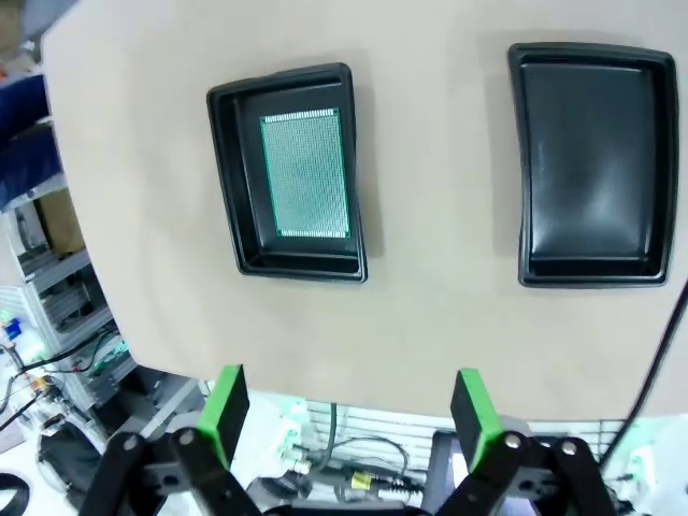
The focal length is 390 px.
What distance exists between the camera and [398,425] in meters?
0.648

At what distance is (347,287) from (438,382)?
0.478 ft

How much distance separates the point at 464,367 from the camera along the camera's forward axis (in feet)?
1.247

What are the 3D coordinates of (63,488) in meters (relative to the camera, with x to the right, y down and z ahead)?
(-1.300, 1.024, 1.224)

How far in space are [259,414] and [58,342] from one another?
110.7cm

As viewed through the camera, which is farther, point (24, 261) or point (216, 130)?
point (24, 261)

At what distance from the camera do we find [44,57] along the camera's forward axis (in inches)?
15.78

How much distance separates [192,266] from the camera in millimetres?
454

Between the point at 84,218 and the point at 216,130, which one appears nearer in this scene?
the point at 216,130

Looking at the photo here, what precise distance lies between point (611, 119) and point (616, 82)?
32mm

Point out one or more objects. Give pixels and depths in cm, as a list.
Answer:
- BCB (309, 173): 34.8 cm
- bare tray (595, 160): 25.4 cm

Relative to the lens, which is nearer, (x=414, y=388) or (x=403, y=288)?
(x=403, y=288)

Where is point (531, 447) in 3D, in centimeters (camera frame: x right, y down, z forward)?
(5.2, 5.0, 8.9)

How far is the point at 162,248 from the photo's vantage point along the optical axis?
463 millimetres

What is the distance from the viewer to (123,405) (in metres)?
2.074

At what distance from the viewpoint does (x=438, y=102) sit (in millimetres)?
283

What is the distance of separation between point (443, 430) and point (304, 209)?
468 millimetres

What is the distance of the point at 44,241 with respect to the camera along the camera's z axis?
1.597 m
